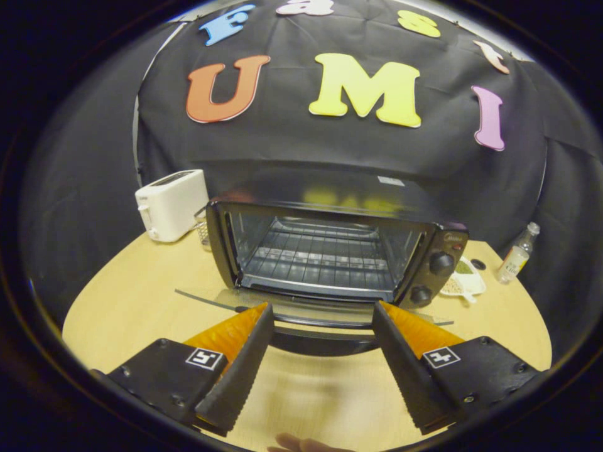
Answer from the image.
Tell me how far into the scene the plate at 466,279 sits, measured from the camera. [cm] 32.6 centimetres or so.
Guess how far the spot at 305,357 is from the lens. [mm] 223 millimetres.
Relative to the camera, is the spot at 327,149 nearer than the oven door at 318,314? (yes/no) No.
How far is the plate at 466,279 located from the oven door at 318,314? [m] Straight line: 0.344 metres.
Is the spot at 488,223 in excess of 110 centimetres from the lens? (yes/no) No.
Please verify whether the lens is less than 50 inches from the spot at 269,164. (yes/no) Yes.
